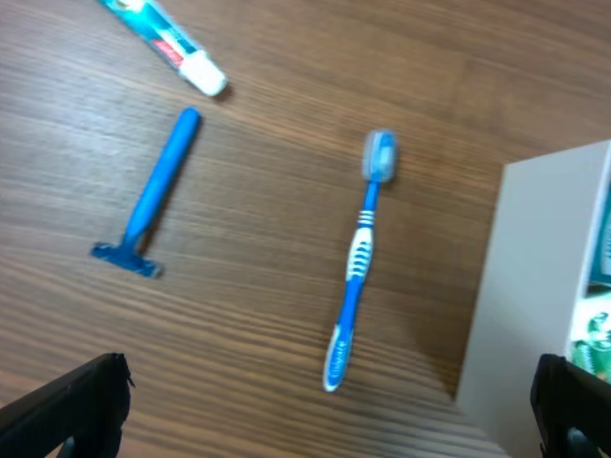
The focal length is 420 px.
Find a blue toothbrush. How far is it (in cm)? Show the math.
Position in the image: (379, 146)
Edges: (337, 387), (384, 129)
Size in pixels = sqrt((384 - 337)**2 + (387 - 129)**2) = 262 px
Real size ~ 18.1 cm
Depth = focal length * real size / size in pixels = 420 * 18.1 / 262 = 29.0 cm
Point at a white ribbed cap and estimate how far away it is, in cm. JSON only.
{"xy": [201, 71], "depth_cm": 26.6}
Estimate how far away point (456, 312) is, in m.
0.312
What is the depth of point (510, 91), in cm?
32.0
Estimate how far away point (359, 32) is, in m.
0.302
